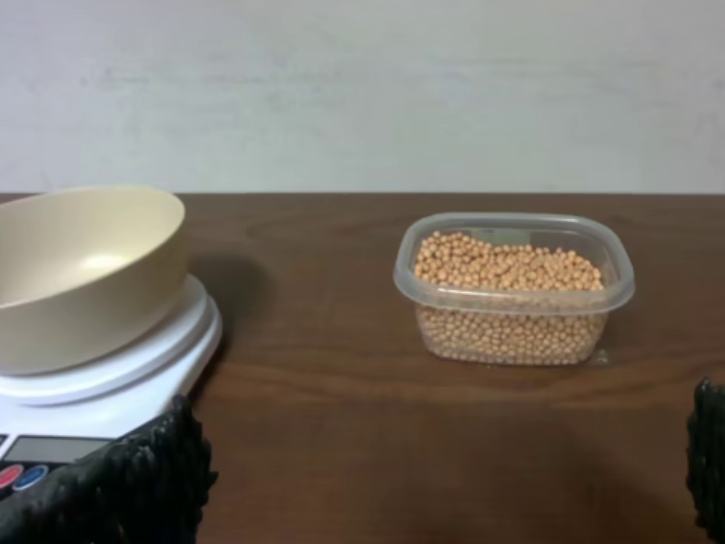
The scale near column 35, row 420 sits 28.6 cm from the camera.
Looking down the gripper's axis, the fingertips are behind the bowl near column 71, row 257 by 27.6 cm.
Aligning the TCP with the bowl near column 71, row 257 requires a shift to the left.
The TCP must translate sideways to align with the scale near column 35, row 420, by 23.6 cm to the left.
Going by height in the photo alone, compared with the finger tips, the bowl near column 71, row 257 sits higher.
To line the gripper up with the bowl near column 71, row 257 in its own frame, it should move 28.7 cm to the left and 7.8 cm down.
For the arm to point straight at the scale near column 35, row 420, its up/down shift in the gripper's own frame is 12.8 cm down.
